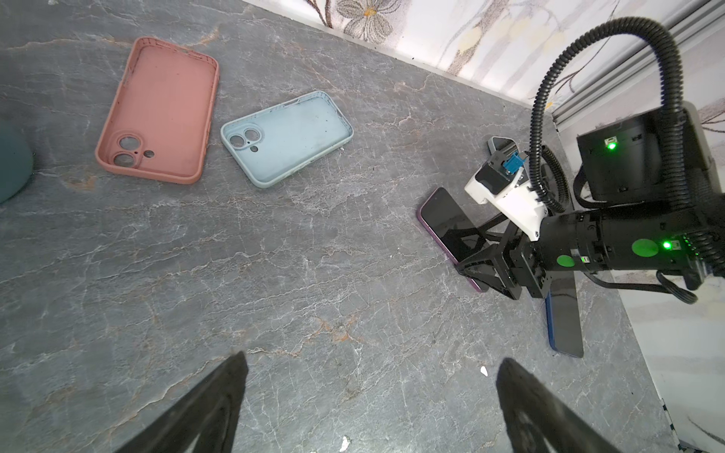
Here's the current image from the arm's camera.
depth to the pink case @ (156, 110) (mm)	251
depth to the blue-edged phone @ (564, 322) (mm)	407
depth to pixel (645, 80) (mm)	568
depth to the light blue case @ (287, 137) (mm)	303
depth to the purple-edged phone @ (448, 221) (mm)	368
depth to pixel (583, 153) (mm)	220
